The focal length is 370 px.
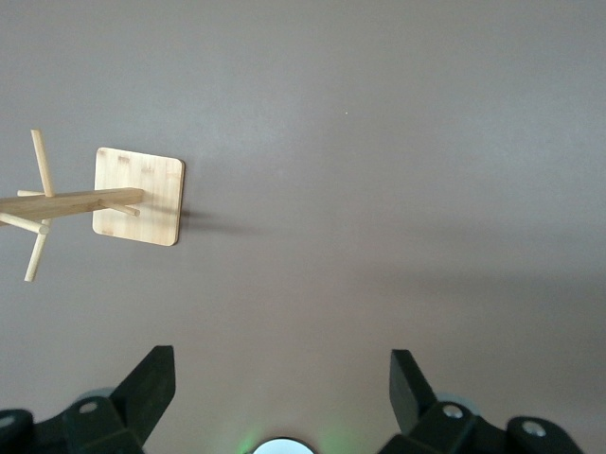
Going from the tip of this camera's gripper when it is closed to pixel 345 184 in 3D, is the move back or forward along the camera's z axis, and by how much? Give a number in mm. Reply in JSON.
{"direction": "forward", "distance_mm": 478}

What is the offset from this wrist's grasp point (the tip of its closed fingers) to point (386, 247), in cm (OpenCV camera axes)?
(15.4, -3.3, 48.8)

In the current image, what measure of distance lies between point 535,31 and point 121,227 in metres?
0.782

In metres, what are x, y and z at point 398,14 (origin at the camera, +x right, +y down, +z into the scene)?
(0.151, -0.354, 0.595)

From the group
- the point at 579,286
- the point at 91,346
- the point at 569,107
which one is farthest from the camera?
the point at 91,346

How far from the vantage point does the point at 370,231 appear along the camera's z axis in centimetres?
65.1

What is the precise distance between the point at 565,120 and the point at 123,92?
0.757 metres

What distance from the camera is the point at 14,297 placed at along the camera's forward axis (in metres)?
0.729

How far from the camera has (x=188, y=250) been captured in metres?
0.684

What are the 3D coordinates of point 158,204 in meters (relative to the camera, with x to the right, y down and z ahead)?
(-0.269, -0.048, 0.667)

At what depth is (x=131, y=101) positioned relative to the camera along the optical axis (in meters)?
0.651

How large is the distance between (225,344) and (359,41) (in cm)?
59.6

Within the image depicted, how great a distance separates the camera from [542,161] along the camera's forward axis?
0.610 m

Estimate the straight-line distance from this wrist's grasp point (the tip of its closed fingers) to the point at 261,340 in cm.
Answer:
55.9

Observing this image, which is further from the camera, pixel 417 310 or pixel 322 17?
pixel 417 310

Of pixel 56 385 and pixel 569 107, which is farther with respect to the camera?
pixel 56 385

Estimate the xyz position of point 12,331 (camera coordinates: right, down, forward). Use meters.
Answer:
(-0.597, 0.205, 0.741)

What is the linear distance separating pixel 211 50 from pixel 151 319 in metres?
0.509

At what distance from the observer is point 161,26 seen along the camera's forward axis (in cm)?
62.8

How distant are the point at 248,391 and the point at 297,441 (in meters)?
0.141

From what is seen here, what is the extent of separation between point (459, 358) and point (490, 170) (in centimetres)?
34.4

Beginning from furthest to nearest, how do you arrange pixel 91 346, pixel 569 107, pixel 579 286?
pixel 91 346 > pixel 579 286 > pixel 569 107

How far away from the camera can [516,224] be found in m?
0.628

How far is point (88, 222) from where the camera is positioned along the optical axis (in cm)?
69.3

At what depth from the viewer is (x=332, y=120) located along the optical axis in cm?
62.8

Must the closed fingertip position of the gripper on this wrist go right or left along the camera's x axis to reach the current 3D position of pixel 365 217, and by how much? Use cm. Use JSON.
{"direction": "right", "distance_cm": 11.4}
